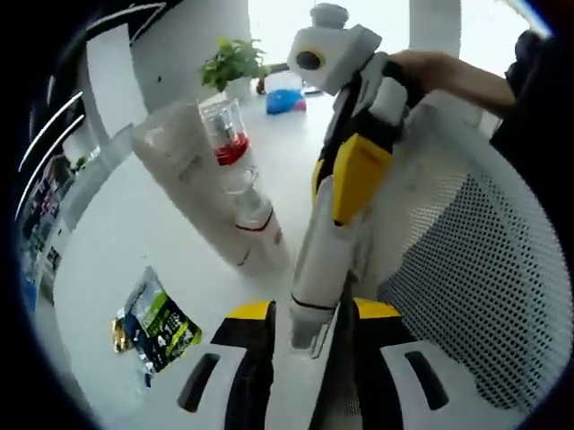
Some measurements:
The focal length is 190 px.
From the viewpoint of this photo, the surface at x=390, y=354 is 0.052 m away.
The frosted plastic tube at x=184, y=179 has a depth from the camera of 0.100 m.
Measured from the camera, the standing bottles at x=242, y=193 is 0.121 m away.
Looking through the camera, the surface at x=369, y=189 is about 0.096 m away.
